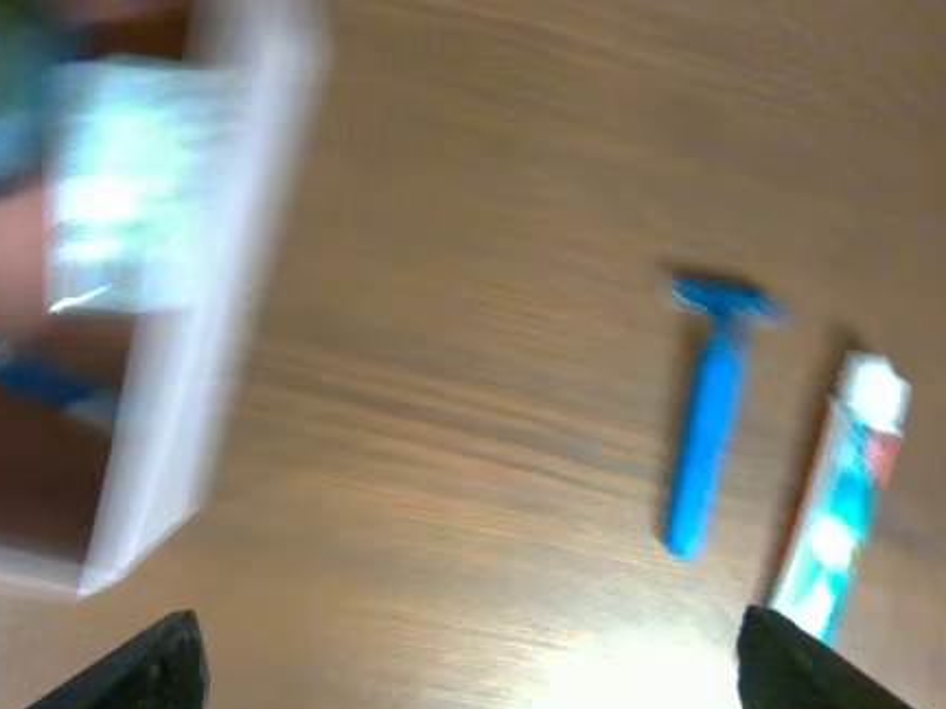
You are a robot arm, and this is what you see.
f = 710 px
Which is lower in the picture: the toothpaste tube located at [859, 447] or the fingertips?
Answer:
the fingertips
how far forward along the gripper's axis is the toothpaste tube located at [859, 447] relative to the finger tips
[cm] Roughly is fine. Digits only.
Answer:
18
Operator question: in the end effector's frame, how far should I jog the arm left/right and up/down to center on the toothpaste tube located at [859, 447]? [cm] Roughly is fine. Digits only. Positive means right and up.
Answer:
16, -7
